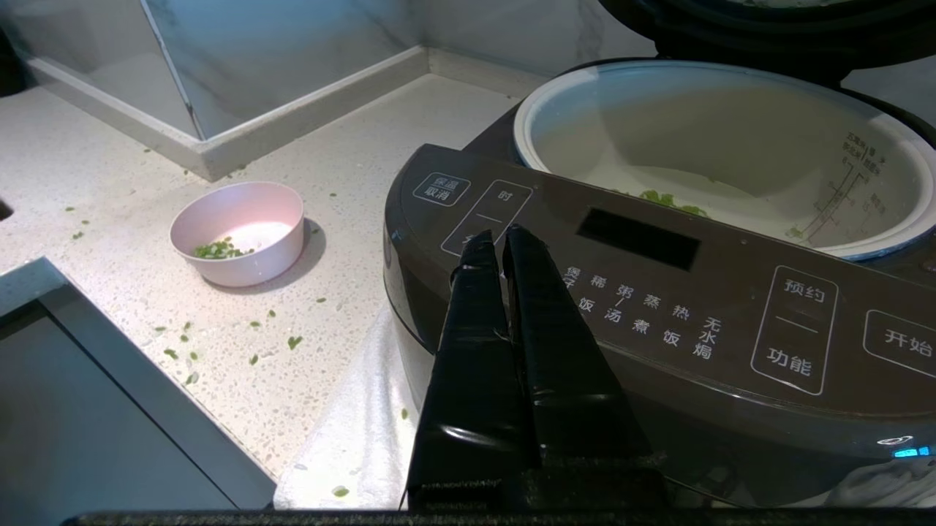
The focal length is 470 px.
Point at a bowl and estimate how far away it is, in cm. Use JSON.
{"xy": [251, 212], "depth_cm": 48.7}
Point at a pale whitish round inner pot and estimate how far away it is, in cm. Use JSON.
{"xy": [801, 166], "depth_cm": 35.3}
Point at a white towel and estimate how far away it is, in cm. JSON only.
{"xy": [352, 457], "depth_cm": 31.2}
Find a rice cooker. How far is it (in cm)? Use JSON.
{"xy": [716, 181], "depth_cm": 40.6}
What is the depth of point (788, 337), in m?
0.142
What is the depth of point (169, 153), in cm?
58.7
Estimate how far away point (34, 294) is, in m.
0.474
